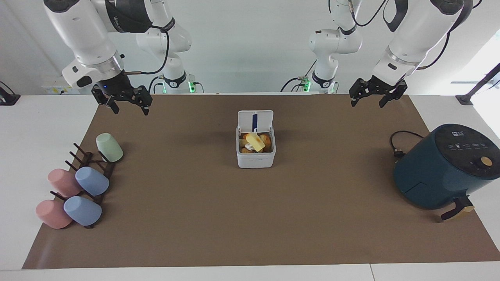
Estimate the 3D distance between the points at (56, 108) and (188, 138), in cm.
68.6
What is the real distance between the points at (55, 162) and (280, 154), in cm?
93.6
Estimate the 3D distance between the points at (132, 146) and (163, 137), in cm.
13.3
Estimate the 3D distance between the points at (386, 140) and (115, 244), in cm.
116.1
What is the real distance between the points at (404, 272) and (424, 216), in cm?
23.4
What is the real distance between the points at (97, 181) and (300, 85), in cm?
114.3
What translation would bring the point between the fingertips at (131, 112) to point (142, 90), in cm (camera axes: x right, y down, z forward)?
6.9, -4.9, -8.2
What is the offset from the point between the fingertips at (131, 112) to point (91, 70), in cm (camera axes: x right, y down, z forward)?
0.7, -7.2, -19.6
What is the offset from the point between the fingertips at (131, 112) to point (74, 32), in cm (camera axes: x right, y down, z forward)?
1.7, -12.5, -26.5
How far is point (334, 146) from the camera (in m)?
1.058
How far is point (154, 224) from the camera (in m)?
0.851
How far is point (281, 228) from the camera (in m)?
0.853
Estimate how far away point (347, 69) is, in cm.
193.2
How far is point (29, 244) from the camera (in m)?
0.804
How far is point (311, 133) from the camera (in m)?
1.107
